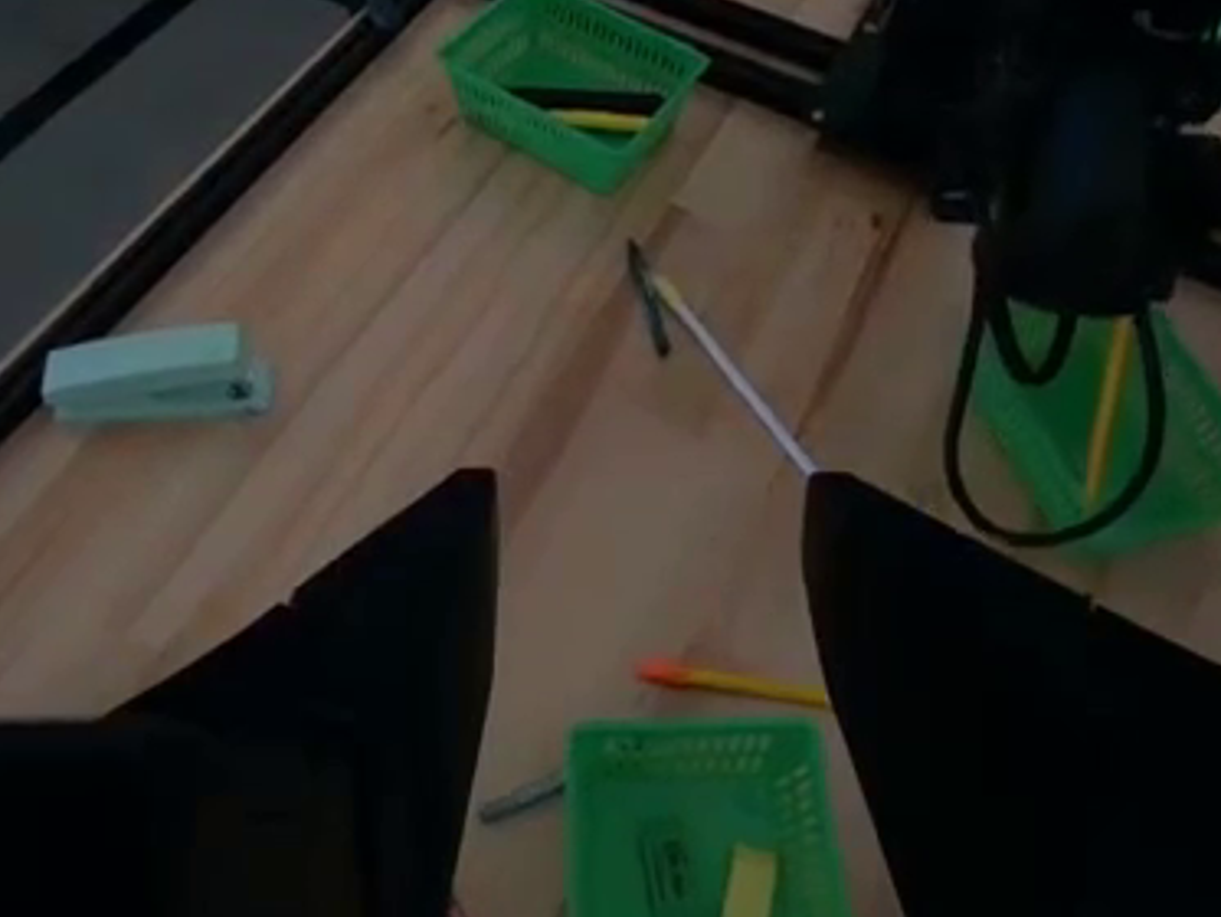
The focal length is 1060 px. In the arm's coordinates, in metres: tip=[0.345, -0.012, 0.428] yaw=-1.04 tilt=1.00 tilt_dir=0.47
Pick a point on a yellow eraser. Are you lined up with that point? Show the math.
Yellow eraser: at (754, 876)
Going straight down, the gripper lands: below the image
Error right in the image ≈ 0.108 m
Error up in the image ≈ 0.049 m
Image right, in the arm's axes = (cos(yaw), sin(yaw)) = (cos(-1.04), sin(-1.04)) = (0.506, -0.862)
Image up, in the arm's axes = (-sin(yaw), cos(yaw)) = (0.862, 0.506)
Move = error right × image right + error up × image up = 0.108 × (0.506, -0.862) + 0.049 × (0.862, 0.506) = (0.097, -0.068) m
Goal = tip + move = (0.345, -0.012) + (0.097, -0.068) = (0.442, -0.080) m
Distance to move = √(0.097² + (-0.068)²) = 0.118 m
Lined up (within 0.02 m)? 0.118 ≥ 0.02, so no
